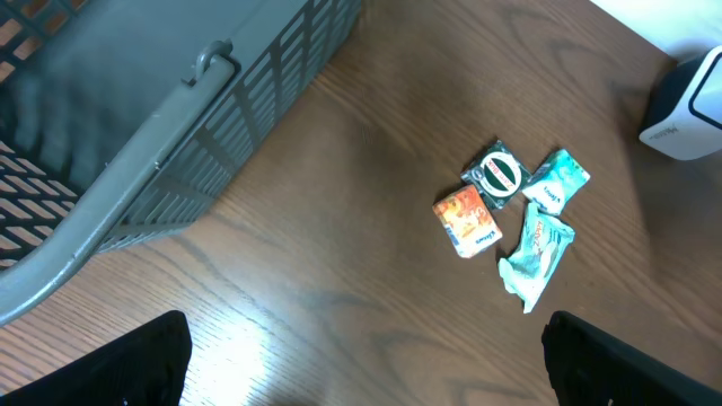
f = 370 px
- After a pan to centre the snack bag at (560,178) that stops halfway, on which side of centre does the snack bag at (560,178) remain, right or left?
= right
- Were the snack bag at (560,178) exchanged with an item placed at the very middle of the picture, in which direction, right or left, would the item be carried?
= right
